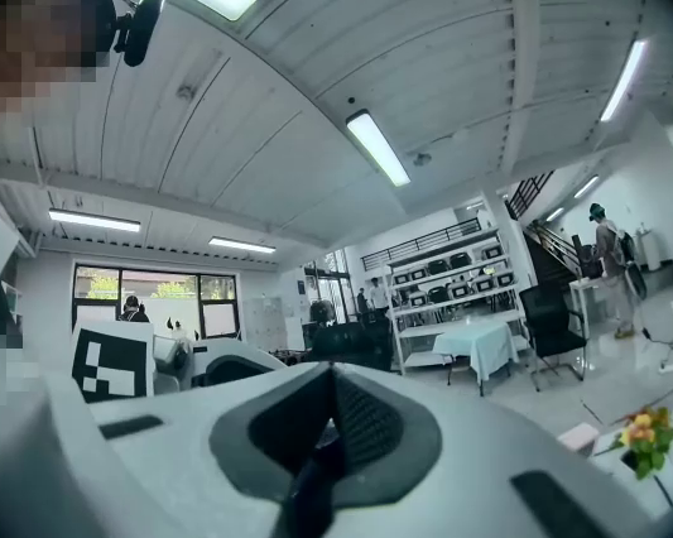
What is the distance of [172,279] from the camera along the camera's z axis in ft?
10.692

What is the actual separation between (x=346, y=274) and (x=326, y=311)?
3.832 feet

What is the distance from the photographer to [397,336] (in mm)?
2888

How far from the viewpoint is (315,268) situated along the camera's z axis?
4.968m

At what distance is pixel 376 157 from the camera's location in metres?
1.632

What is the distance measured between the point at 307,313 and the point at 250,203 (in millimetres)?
3229

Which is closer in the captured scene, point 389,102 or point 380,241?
point 389,102

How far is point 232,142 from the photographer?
58.32 inches

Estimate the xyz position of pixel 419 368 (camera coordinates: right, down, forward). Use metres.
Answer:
(1.366, 1.616, 2.766)

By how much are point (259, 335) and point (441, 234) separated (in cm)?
654.9

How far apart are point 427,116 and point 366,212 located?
1.911 meters

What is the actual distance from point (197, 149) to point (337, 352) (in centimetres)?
214.4

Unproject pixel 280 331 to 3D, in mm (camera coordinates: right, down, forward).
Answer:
(-1330, 1498, 4343)

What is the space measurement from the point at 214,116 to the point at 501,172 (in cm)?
400.1

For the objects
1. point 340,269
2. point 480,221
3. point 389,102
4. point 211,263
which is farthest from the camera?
point 480,221

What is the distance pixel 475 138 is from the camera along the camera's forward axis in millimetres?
1822

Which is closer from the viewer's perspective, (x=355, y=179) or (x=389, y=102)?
(x=389, y=102)

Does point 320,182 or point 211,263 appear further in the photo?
point 211,263

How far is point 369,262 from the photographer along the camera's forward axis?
5.405 meters

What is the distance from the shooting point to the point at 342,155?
1.976 m

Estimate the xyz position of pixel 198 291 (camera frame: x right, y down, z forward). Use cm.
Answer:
(-304.1, 48.0, 366.7)

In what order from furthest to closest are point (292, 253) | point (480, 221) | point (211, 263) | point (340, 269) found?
1. point (480, 221)
2. point (340, 269)
3. point (292, 253)
4. point (211, 263)

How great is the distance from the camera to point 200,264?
11.753ft
